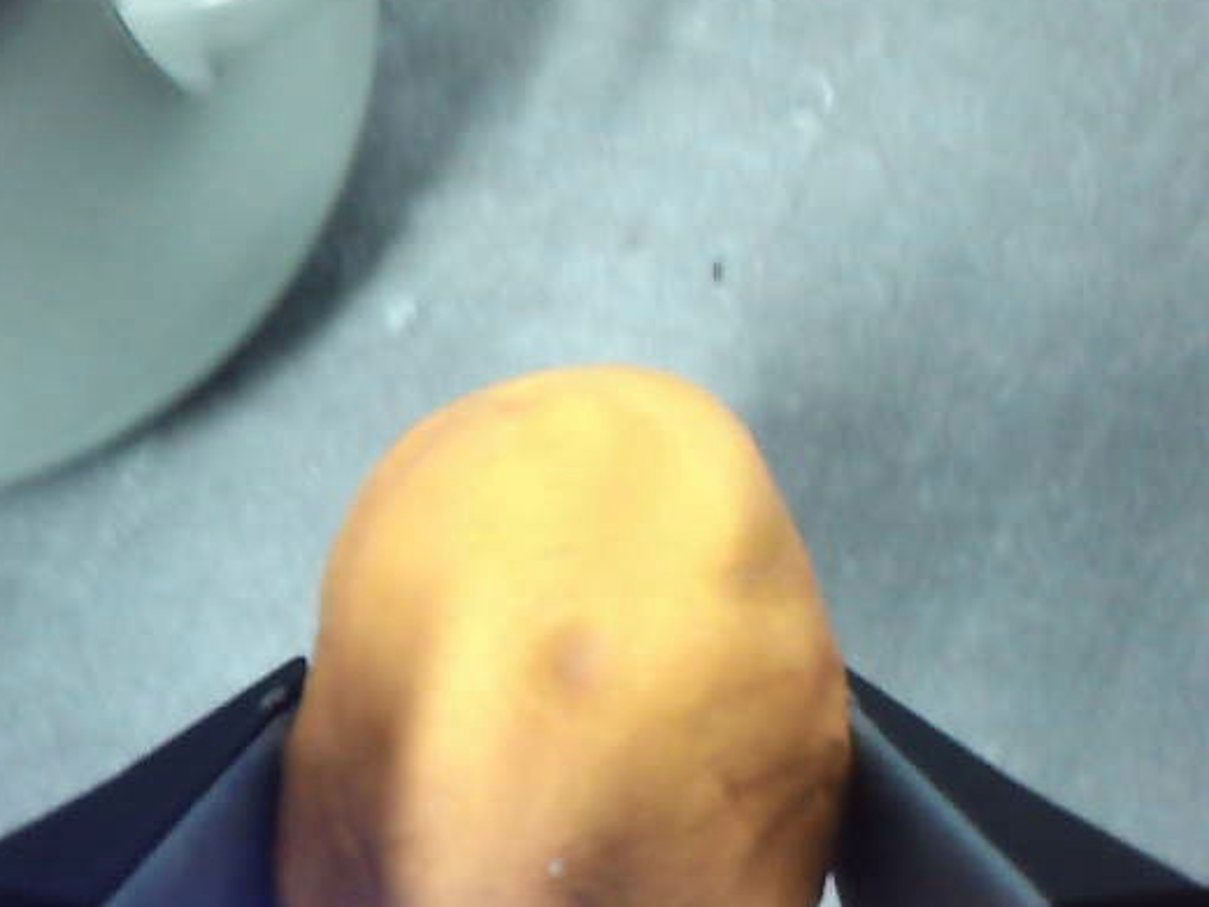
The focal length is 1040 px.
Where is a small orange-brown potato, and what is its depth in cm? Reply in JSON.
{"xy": [573, 729], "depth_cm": 8.5}
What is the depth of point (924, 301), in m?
0.276
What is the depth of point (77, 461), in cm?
28.6
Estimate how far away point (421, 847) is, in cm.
8.4
